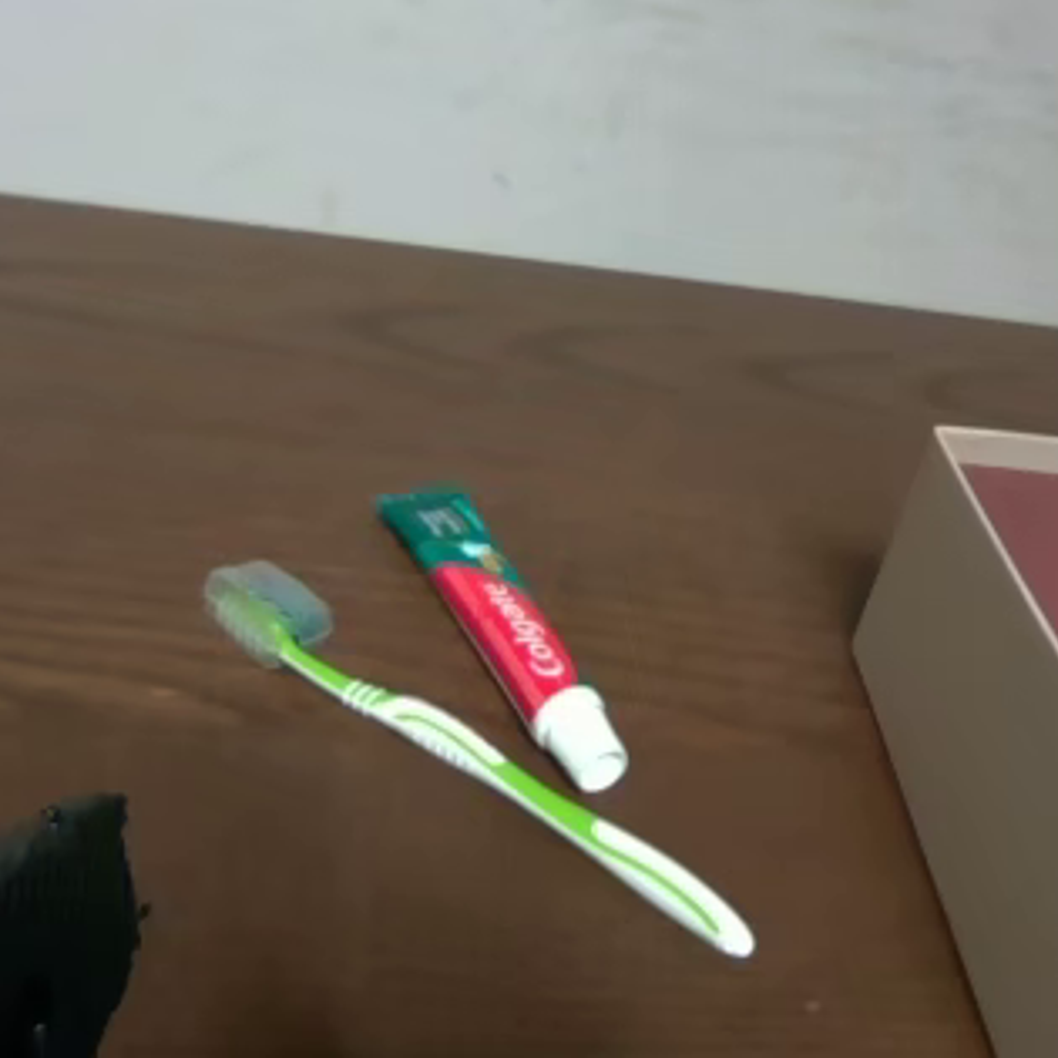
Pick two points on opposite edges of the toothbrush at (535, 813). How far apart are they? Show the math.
Physical span: about 18.8 cm
Edge pixels: (212, 572), (724, 953)
Span in the image = sqrt((724 - 212)^2 + (953 - 572)^2) = 638 px
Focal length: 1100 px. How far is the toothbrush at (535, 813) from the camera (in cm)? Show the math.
Depth = focal length * physical span / span in the image = 1100 * 18.8 / 638 = 32.4 cm
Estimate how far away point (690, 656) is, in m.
0.361
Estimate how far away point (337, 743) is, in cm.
30.4
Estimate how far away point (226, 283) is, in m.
0.523
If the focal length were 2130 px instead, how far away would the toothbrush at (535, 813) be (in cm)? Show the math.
Depth = focal length * physical span / span in the image = 2130 * 18.8 / 638 = 62.8 cm
